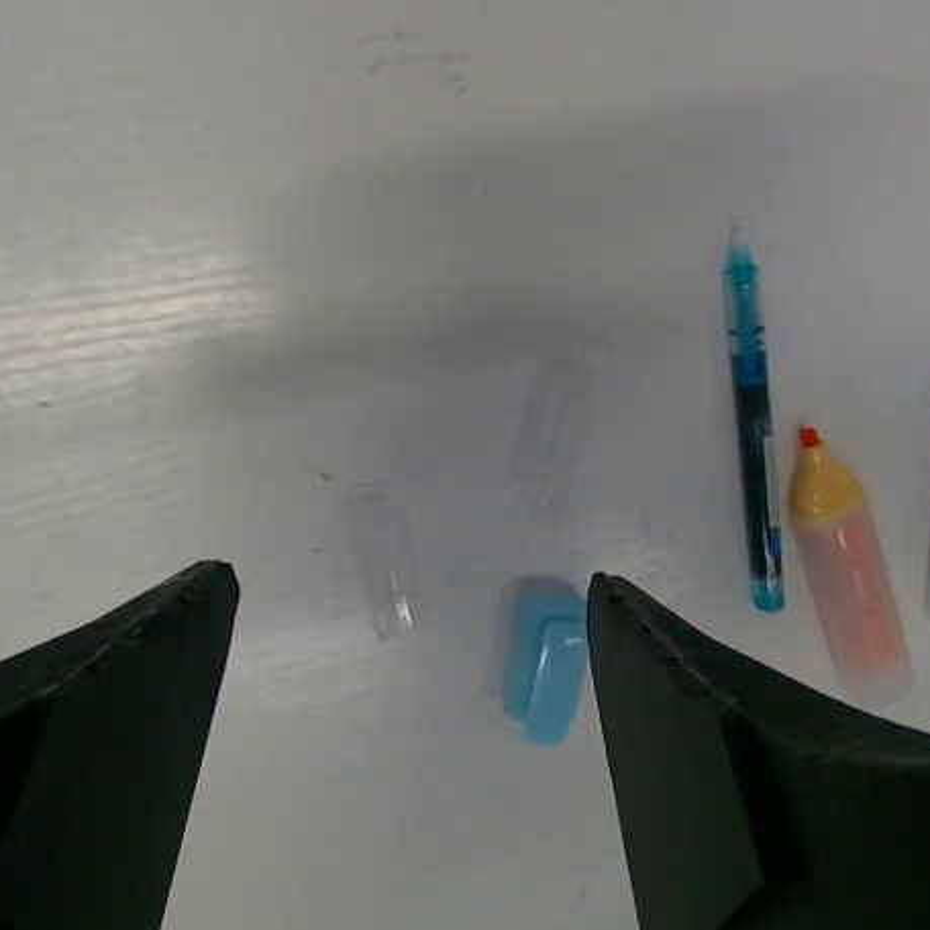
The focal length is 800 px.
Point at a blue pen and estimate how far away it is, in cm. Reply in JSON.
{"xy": [749, 362], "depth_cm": 23.9}
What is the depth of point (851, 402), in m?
0.25
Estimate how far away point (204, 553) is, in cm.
23.4
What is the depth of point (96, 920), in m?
0.09
